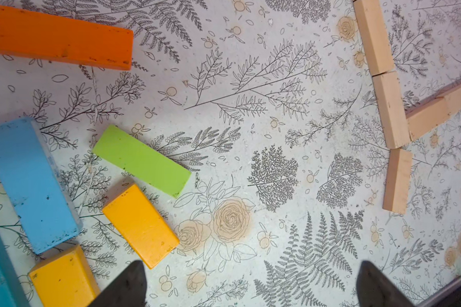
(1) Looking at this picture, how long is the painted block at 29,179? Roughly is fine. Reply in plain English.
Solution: That's around 86mm.
